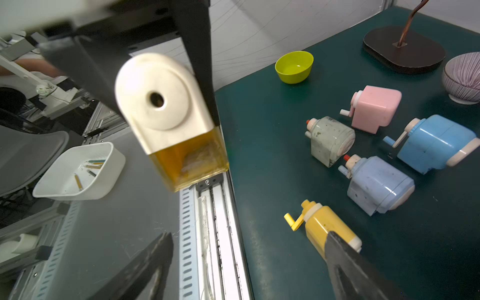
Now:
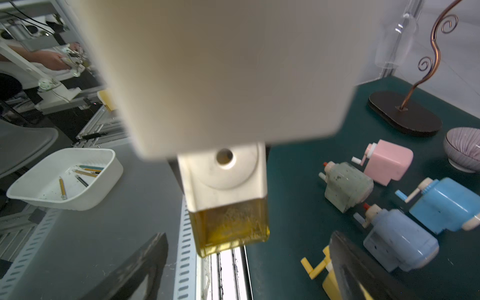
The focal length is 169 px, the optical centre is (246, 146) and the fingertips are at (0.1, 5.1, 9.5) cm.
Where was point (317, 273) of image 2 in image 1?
[298, 225]
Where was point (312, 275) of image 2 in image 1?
[294, 227]
